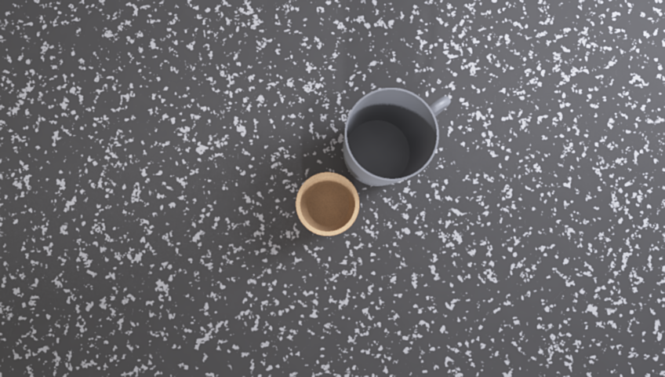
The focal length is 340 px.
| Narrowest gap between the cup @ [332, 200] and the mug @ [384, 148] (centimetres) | 1.1 |
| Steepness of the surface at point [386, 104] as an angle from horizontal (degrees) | 89 |
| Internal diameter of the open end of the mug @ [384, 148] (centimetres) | 8.6 |
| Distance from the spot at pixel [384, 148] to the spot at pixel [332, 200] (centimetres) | 9.3 |
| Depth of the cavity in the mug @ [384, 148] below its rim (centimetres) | 10.1 |
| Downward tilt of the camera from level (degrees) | 86 |
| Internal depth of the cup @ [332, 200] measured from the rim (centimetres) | 4.7 |
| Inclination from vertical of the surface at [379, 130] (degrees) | 90 |
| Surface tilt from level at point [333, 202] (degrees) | 0 |
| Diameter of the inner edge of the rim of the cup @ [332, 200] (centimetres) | 6.0 |
